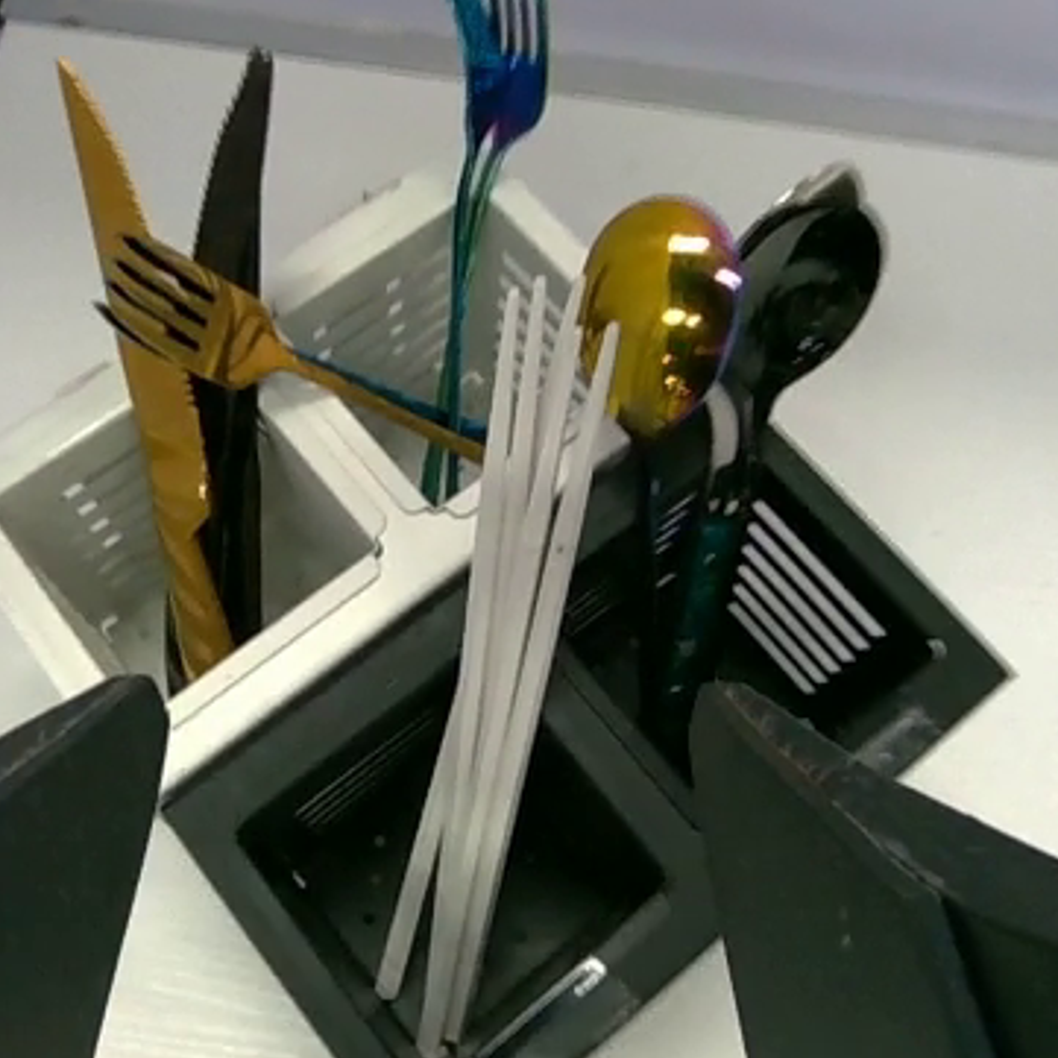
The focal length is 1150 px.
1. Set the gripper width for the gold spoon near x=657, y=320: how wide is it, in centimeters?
That'd be about 3.6 centimeters.
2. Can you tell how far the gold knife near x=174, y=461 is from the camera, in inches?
Somewhere near 12.2 inches.
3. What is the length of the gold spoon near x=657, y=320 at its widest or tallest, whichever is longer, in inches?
Estimated 2.2 inches.
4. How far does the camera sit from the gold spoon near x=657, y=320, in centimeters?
I'd estimate 27.0 centimeters.
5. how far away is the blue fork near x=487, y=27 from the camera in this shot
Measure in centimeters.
It's about 31.0 centimeters away.
